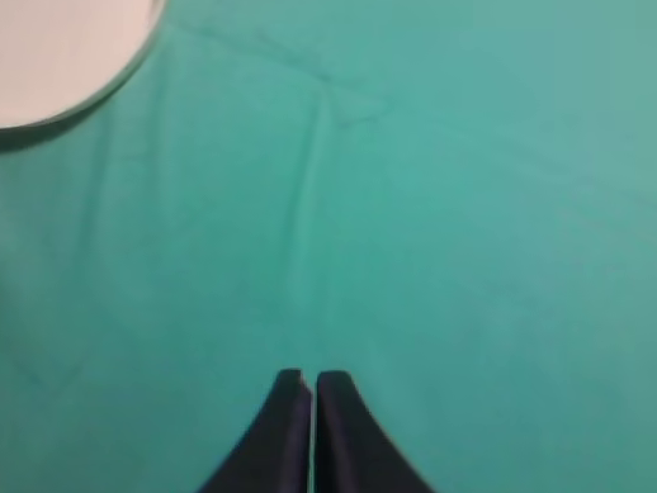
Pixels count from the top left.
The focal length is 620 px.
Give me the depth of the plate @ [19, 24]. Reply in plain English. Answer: Around 355 mm.
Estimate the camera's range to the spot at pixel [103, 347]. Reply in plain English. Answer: The camera is 314 mm from the spot at pixel [103, 347].
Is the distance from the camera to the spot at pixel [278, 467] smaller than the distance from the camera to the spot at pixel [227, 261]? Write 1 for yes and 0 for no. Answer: 1
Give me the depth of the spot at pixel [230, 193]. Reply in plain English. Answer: The spot at pixel [230, 193] sits about 327 mm away.
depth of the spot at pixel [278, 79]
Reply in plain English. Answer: Approximately 343 mm.
